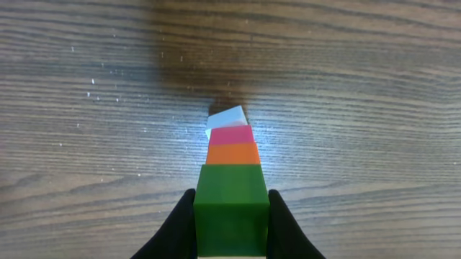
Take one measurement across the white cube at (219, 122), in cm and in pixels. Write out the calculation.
Real size ≈ 2.8 cm
Endpoints: (206, 127), (244, 114)
Size in the image = √((244 − 206)² + (127 − 114)²) = 40 px
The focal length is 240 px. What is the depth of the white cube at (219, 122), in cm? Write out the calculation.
Distance = focal length × real size / size in the image = 240 × 2.8 / 40 = 16.8 cm
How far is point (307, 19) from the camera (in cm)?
14.9
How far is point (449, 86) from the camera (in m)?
0.167
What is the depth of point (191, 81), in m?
0.164
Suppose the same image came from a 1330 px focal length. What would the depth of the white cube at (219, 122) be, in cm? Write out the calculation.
Distance = focal length × real size / size in the image = 1330 × 2.8 / 40 = 93.1 cm
